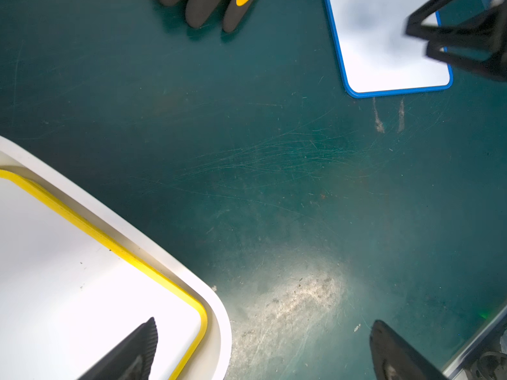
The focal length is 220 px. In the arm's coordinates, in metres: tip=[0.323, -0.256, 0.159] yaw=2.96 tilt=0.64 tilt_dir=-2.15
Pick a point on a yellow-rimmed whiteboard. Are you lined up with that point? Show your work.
Yellow-rimmed whiteboard: pixel (55, 293)
Where the gripper would land if lowered straight down: (225, 261)
Offset right in the picture ≈ -0.147 m
Offset up in the picture ≈ -0.018 m
Picture right, in the arm's axes = (cos(yaw), sin(yaw)) = (cos(2.96), sin(2.96)) = (-0.984, 0.181)
Picture up, in the arm's axes = (-sin(yaw), cos(yaw)) = (-0.181, -0.984)
Move = offset right × picture right + offset up × picture up = -0.147 × (-0.984, 0.181) + (-0.018) × (-0.181, -0.984) = (0.148, -0.009) m
Goal = tip + move = (0.323, -0.256) + (0.148, -0.009) = (0.471, -0.265) m
Distance to move = √(0.148² + (-0.009)²) = 0.148 m
Lined up (within 0.02 m)? 0.148 ≥ 0.02, so no
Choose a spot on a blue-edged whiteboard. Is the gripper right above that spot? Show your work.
Blue-edged whiteboard: pixel (385, 64)
Where the gripper would land if lowered straight down: (225, 261)
Offset right in the picture ≈ 0.225 m
Offset up in the picture ≈ 0.253 m
Picture right, in the arm's axes = (cos(yaw), sin(yaw)) = (cos(2.96), sin(2.96)) = (-0.984, 0.181)
Picture up, in the arm's axes = (-sin(yaw), cos(yaw)) = (-0.181, -0.984)
Move = offset right × picture right + offset up × picture up = 0.225 × (-0.984, 0.181) + 0.253 × (-0.181, -0.984) = (-0.267, -0.208) m
Goal = tip + move = (0.323, -0.256) + (-0.267, -0.208) = (0.056, -0.464) m
Distance to move = √((-0.267)² + (-0.208)²) = 0.338 m
Lined up (within 0.02 m)? 0.338 ≥ 0.02, so no
